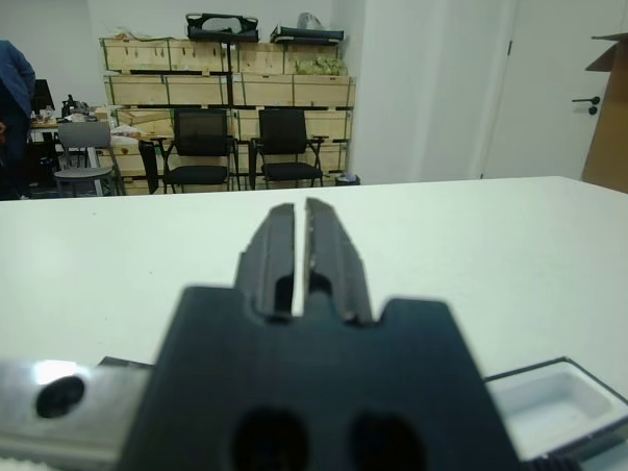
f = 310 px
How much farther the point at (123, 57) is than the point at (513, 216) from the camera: 6.2 ft.
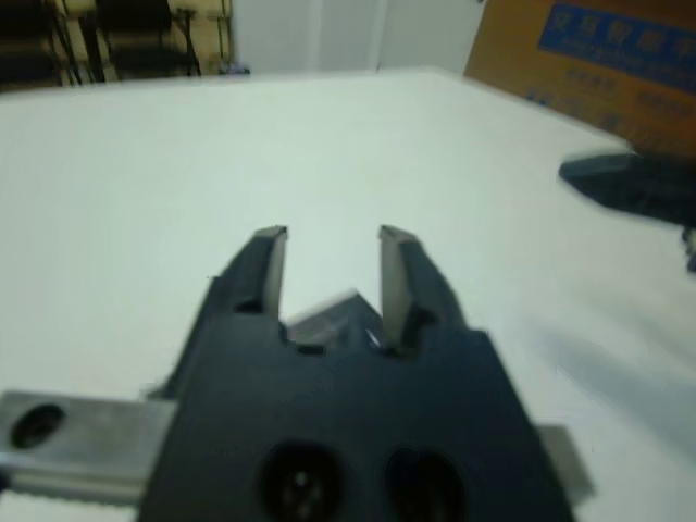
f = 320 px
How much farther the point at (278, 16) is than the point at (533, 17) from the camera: 3.4 ft.
